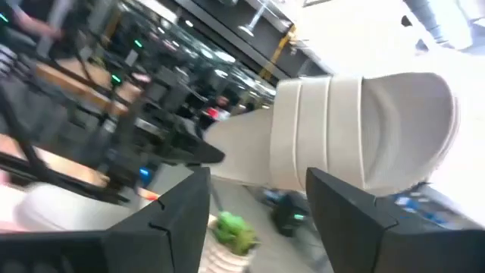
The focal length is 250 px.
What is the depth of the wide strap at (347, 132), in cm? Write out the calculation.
True size ≈ 2.7 cm
Endpoints: (328, 133), (361, 132)
Apparent size = √((361 - 328)² + (133 - 132)²) = 33 px
Depth = focal length × true size / apparent size = 250 × 2.7 / 33 = 20.5 cm
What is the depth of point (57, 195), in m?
0.314
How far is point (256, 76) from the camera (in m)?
4.787
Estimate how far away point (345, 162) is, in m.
0.209
